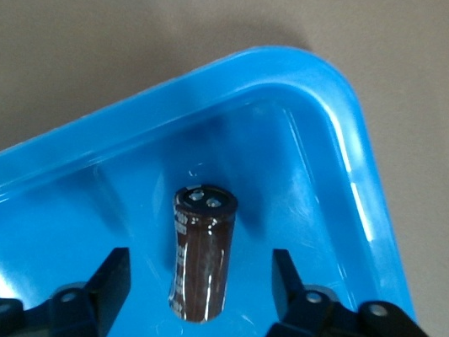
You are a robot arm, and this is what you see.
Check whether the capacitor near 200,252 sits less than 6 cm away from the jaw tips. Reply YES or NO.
YES
